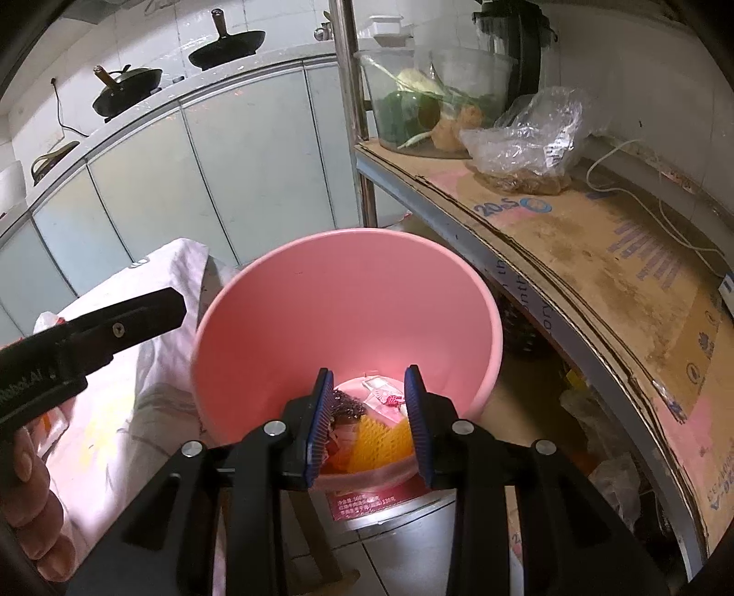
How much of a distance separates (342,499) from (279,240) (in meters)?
0.917

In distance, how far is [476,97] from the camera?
0.900 feet

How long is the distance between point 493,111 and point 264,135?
28.48 inches

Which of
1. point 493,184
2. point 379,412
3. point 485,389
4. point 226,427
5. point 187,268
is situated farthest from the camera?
point 379,412

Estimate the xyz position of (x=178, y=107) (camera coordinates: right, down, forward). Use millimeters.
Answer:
(-572, -585, 549)

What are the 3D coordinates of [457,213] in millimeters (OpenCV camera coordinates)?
(79, -80, 237)

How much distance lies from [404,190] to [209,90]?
0.752 meters

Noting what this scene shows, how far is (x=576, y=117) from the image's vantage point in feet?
0.519

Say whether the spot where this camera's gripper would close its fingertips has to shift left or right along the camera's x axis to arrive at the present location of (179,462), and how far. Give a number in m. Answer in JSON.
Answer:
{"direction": "left", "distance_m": 0.053}

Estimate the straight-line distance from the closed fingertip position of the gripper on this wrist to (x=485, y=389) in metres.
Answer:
0.062

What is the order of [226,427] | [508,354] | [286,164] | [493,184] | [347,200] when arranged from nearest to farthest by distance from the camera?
[226,427], [493,184], [508,354], [286,164], [347,200]

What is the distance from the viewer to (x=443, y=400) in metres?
0.095

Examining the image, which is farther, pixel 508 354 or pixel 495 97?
pixel 508 354

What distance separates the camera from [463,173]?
0.932 feet

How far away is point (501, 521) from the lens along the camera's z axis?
41mm

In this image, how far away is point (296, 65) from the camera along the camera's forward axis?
2.003ft

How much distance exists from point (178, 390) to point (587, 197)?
0.434 m

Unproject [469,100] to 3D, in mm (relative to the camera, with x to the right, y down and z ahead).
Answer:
(129, -260, 279)

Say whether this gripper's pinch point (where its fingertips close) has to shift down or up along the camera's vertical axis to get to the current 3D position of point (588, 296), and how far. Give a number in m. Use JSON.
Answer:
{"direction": "up", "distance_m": 0.040}

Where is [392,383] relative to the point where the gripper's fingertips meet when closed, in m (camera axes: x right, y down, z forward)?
(0.032, 0.077, 0.254)

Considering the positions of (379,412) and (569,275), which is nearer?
(569,275)

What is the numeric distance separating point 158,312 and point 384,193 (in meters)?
1.045

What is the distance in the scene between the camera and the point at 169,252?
29.1cm

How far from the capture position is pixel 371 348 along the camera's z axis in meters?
0.350

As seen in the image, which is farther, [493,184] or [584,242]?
[493,184]

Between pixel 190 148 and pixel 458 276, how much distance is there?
893mm

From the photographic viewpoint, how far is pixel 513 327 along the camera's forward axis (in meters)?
0.506
